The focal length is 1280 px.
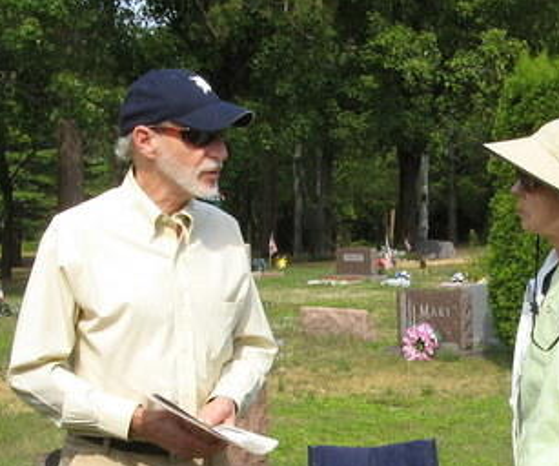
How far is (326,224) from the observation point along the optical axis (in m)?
43.8

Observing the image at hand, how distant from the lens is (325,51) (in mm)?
34376

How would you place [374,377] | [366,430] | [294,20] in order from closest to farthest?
[366,430], [374,377], [294,20]

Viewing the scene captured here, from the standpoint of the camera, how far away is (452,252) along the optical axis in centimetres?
3790

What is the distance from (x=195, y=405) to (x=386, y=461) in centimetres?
220

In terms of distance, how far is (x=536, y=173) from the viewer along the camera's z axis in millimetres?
3469

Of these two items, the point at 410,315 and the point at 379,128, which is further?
the point at 379,128

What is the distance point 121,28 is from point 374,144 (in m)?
8.41

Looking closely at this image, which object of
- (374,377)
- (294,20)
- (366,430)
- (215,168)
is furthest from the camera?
(294,20)

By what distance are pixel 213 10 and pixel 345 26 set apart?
6.72 m

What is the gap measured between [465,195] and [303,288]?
2879 cm

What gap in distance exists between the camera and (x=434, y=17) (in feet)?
120

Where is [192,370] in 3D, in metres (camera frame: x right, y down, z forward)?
(-0.24, 0.38, 3.50)

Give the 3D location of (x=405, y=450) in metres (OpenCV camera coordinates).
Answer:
(0.55, 0.94, 5.52)

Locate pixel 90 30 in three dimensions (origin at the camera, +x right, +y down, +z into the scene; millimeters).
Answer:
(-4875, -5209, 33430)

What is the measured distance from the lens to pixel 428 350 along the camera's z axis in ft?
52.7

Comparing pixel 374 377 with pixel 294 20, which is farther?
pixel 294 20

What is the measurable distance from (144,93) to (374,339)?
1446cm

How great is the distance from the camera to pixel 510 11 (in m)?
37.2

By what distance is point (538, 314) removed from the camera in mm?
3622

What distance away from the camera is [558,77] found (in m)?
14.4

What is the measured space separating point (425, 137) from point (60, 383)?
33.1m

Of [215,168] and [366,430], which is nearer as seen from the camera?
[215,168]
